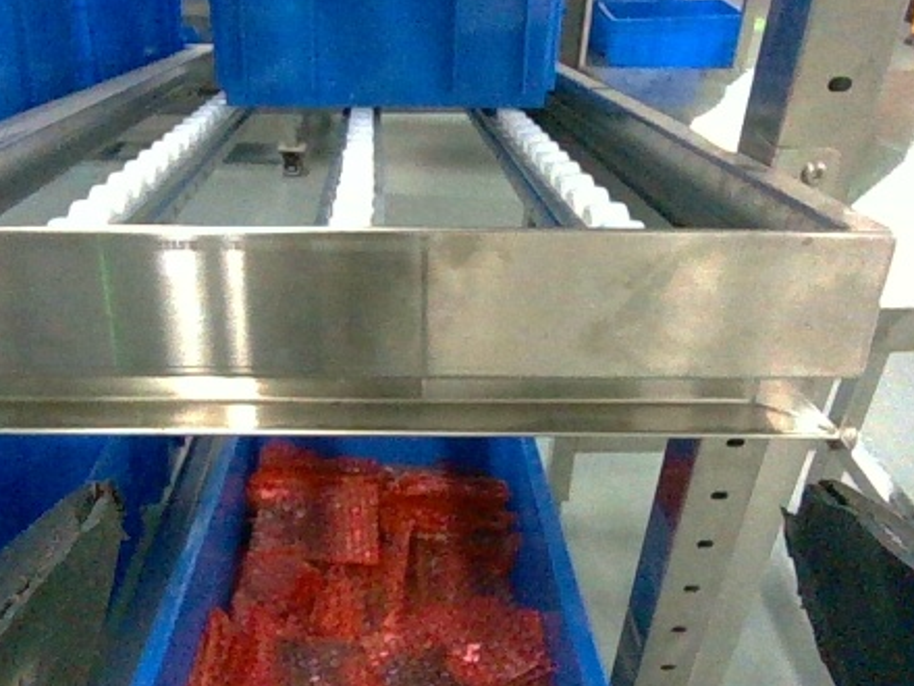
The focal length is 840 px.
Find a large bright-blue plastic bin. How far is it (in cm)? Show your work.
Position in the image: (341, 13)
Edges: (212, 11), (559, 11)
Span in the image = 559 - 212 = 347 px
True span ≈ 32.2 cm
Distance = focal length × true span / span in the image = 840 × 32.2 / 347 = 77.9 cm
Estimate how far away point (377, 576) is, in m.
0.85
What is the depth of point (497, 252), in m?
0.34
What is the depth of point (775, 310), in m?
0.35
